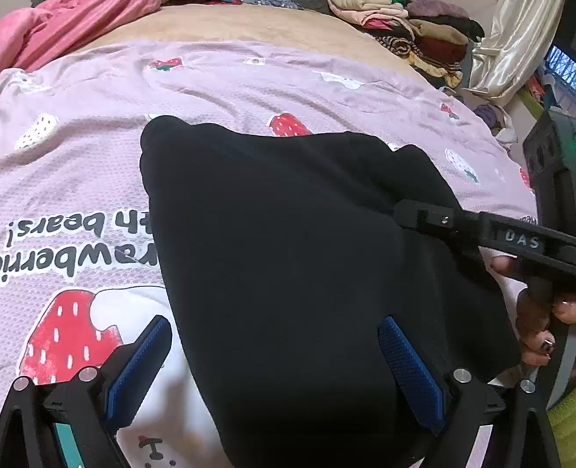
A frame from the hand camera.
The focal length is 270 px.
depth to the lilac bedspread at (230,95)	29.1 cm.
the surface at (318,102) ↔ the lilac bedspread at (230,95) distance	11.4 cm.
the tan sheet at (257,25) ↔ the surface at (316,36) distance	19.8 cm.
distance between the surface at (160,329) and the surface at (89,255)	10.0 cm.
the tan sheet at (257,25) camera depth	68.9 cm.
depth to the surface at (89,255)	14.4 cm.
